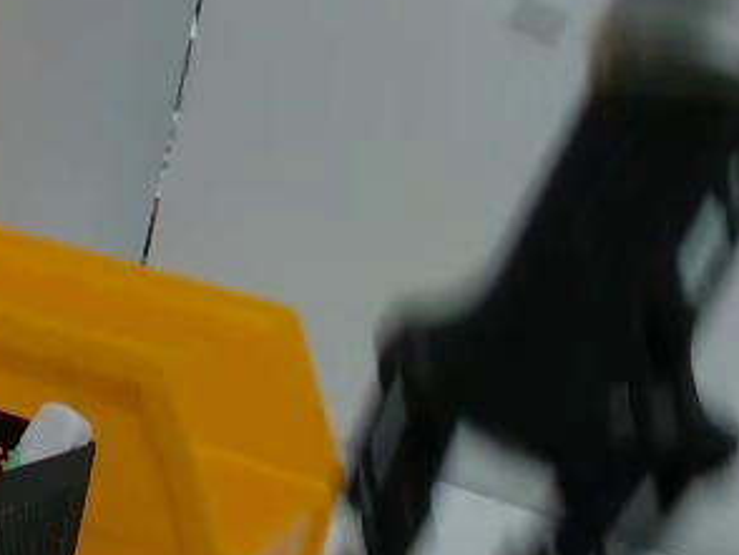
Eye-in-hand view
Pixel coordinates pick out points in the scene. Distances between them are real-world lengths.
How much distance lies between pixel (x=104, y=360) and pixel (x=483, y=518), point to point?
39.2 cm
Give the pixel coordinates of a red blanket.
no red blanket visible
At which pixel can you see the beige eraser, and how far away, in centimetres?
not in frame
is there a yellow bin here
yes
